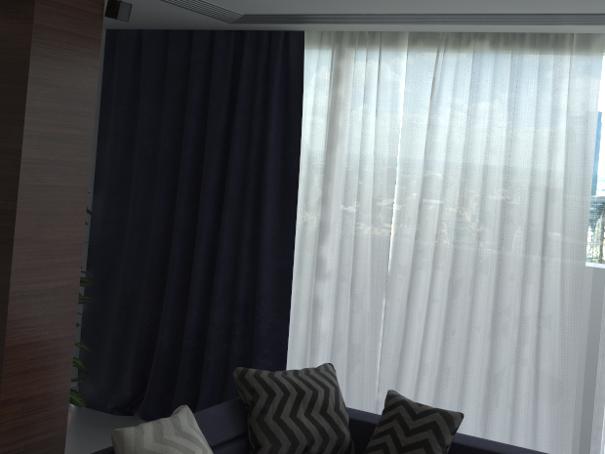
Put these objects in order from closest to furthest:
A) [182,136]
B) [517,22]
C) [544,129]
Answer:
1. [517,22]
2. [544,129]
3. [182,136]

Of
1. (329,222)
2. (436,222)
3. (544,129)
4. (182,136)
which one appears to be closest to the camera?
(544,129)

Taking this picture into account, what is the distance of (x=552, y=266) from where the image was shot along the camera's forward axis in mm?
4555

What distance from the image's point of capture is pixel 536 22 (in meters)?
4.13

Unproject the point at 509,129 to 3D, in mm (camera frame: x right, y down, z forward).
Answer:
(1118, -526, 4582)

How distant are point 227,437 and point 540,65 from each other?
2477 millimetres

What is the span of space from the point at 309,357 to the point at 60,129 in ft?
6.66

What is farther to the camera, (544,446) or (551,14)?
(544,446)

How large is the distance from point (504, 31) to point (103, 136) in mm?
2856

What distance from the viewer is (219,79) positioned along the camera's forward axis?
543 centimetres

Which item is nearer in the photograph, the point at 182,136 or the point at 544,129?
the point at 544,129

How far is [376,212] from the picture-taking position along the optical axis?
5.02 metres

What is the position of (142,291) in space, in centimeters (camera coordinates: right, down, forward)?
(-105, 42, 576)

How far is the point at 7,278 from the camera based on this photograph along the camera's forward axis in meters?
4.09

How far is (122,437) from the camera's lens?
3337mm

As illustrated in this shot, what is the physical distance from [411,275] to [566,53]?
1.48m

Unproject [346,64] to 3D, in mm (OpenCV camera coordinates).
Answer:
(267, -976, 5131)

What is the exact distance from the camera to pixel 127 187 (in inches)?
231

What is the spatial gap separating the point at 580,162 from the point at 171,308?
2.72m

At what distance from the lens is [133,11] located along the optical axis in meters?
4.98

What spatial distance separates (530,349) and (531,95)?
137cm

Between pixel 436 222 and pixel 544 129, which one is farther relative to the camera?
pixel 436 222

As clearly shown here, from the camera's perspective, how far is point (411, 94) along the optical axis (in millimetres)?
4905
